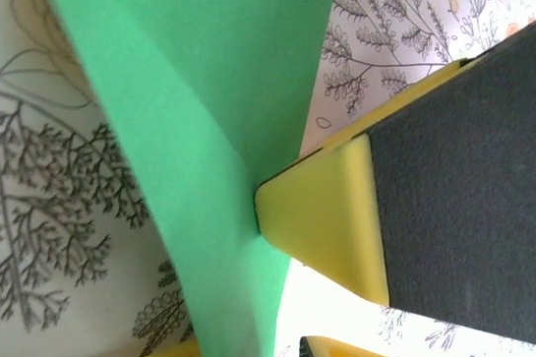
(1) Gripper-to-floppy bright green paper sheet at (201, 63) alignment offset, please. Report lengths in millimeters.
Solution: 15mm left; 64mm up
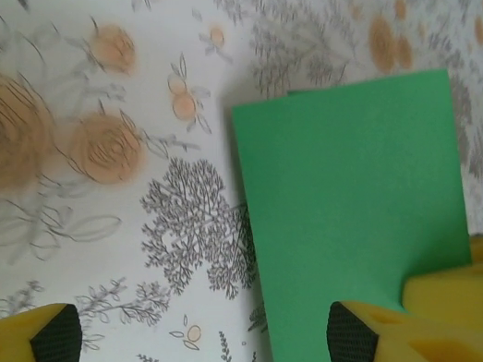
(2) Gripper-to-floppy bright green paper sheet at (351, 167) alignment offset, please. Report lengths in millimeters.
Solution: 68mm right; 8mm up
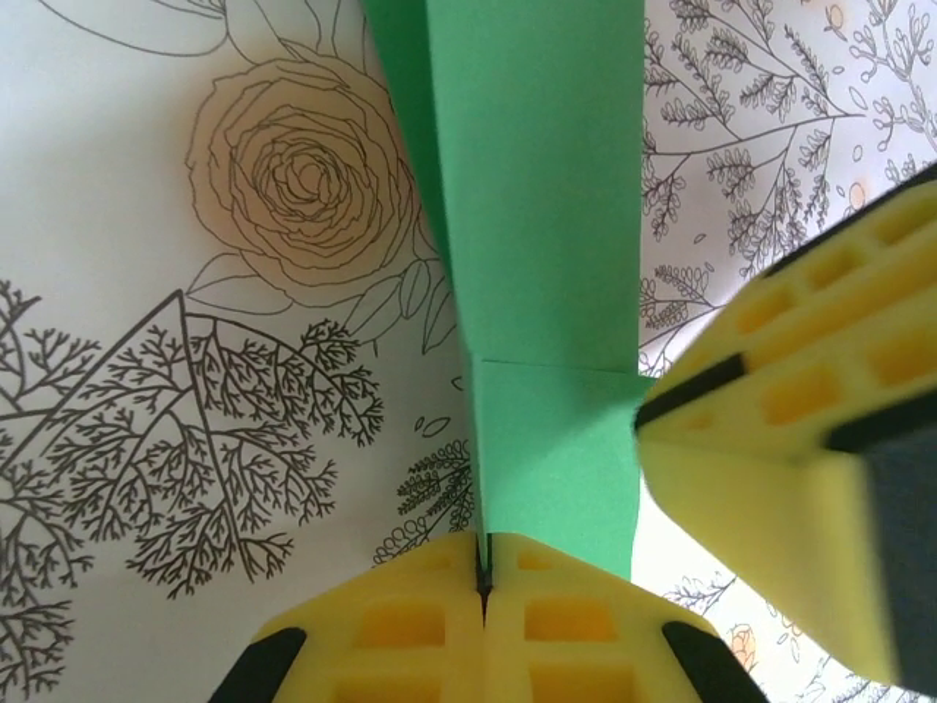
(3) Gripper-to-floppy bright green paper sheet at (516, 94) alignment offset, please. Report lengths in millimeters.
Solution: 6mm right; 69mm up
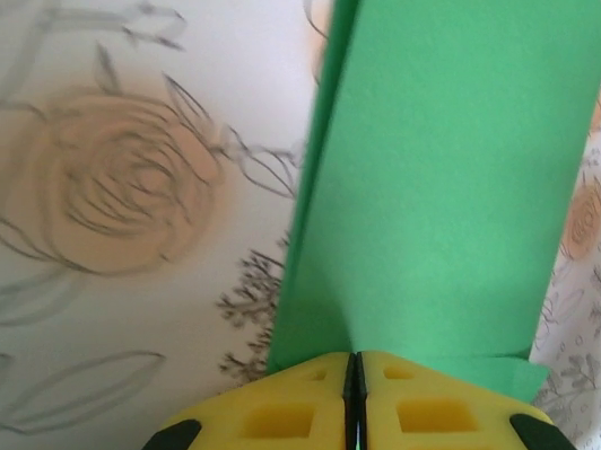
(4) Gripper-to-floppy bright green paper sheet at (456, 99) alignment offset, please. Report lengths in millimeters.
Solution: 23mm right; 51mm up
